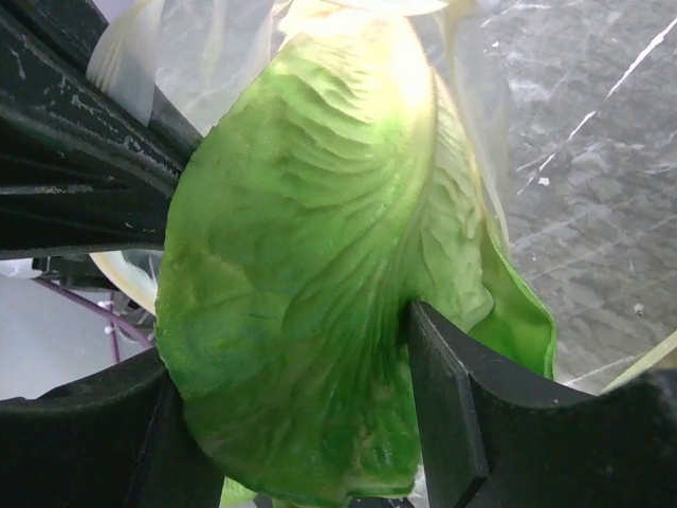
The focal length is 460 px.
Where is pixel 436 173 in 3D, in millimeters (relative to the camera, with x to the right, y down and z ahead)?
(29, -24, 137)

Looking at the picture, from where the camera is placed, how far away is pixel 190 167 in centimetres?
9.7

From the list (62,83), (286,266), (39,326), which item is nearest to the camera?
(62,83)

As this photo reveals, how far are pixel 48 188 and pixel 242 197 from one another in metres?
0.038

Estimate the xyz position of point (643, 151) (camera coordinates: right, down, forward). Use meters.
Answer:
(0.219, -0.073, 0.322)

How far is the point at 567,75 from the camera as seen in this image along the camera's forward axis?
13.90 inches

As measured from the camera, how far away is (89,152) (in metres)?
0.083

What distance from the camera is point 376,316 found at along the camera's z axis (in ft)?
0.391

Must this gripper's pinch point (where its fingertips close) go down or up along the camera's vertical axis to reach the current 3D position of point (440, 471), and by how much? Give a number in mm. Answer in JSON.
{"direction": "down", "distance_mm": 29}

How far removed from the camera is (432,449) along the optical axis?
4.19 inches

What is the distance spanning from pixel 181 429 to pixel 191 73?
543 millimetres

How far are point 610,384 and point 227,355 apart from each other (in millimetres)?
307

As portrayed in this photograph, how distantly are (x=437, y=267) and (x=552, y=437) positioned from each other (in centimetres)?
9.6

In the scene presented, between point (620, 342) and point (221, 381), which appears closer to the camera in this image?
point (221, 381)

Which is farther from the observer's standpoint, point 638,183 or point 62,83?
point 638,183

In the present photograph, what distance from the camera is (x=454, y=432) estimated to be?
0.085 meters

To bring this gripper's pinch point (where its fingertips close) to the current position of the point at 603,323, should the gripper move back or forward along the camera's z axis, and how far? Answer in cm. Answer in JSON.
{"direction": "forward", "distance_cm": 16.8}

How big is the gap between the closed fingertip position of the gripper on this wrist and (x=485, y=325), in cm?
5.6

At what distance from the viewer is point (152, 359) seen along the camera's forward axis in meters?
0.094

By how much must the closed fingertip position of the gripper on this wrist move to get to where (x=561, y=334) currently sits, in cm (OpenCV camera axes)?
(16.4, 4.1, 17.9)

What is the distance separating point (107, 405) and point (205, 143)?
57mm

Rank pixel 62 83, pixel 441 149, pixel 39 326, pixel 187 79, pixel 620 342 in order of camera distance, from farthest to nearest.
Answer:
pixel 39 326 → pixel 187 79 → pixel 620 342 → pixel 441 149 → pixel 62 83

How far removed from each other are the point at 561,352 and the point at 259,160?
0.301m

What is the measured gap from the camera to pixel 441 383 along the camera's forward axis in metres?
0.095

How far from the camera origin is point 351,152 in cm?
11.2

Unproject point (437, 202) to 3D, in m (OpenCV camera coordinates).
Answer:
(0.030, -0.016, 0.139)
